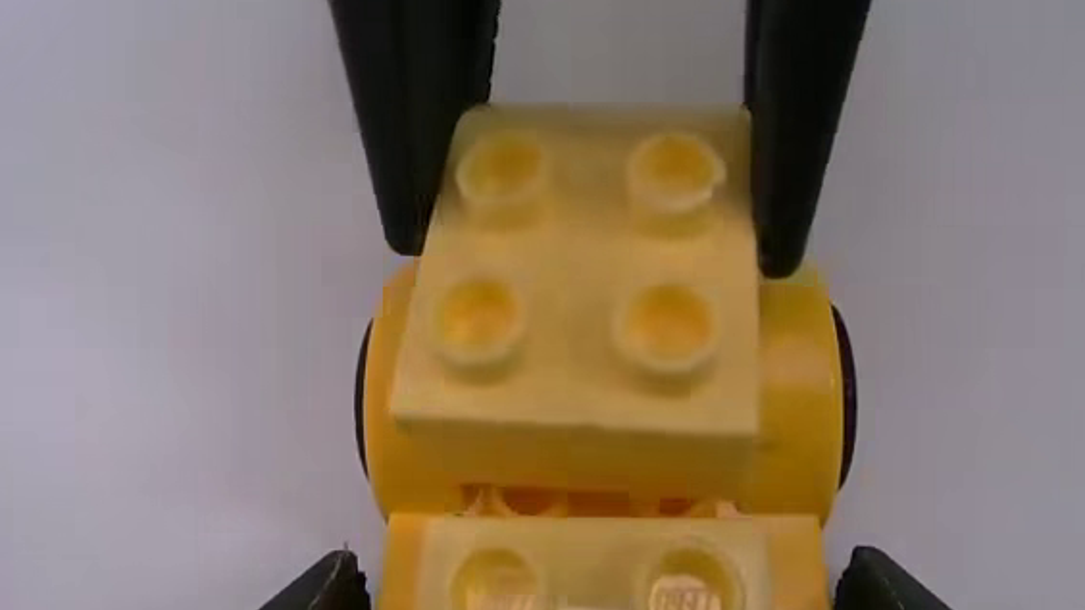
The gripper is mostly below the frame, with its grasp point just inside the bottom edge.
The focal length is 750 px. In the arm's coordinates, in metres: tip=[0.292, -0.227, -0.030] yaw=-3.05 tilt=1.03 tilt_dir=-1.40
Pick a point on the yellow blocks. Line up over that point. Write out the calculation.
Yellow blocks: at (576, 376)
Spot straight below the gripper: (587, 597)
Error right in the picture ~ 0.005 m
Error up in the picture ~ 0.009 m
Picture right, in the arm's axes = (cos(yaw), sin(yaw)) = (cos(-3.05), sin(-3.05)) = (-0.996, -0.091)
Picture up, in the arm's axes = (-sin(yaw), cos(yaw)) = (0.091, -0.996)
Move = error right * picture right + error up * picture up = 0.005 * (-0.996, -0.091) + 0.009 * (0.091, -0.996) = (-0.004, -0.009) m
Goal = tip + move = (0.292, -0.227) + (-0.004, -0.009) = (0.288, -0.236) m
Length of the move = sqrt((-0.004)**2 + (-0.009)**2) = 0.010 m
Lined up before moving (within 0.02 m)? 0.010 < 0.02, so yes
